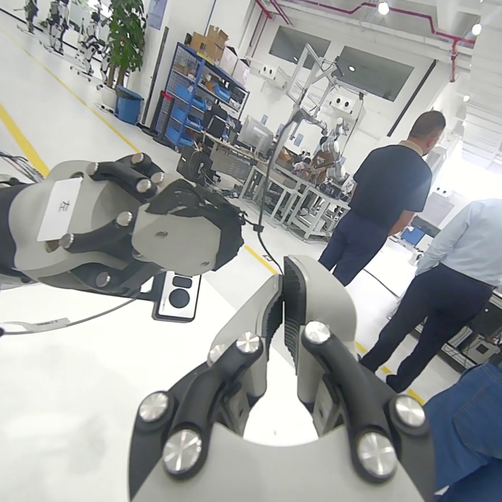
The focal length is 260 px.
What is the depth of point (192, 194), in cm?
11.5
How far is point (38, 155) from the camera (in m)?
2.257
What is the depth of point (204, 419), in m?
0.064
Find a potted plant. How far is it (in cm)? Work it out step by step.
Pixel: (126, 43)
Opposite edges: (106, 48), (143, 50)
Size in pixels = sqrt((143 - 106)^2 + (50 - 48)^2) = 37 px
True size ≈ 60.9 cm
Depth = focal length * true size / size in pixels = 260 * 60.9 / 37 = 427.9 cm
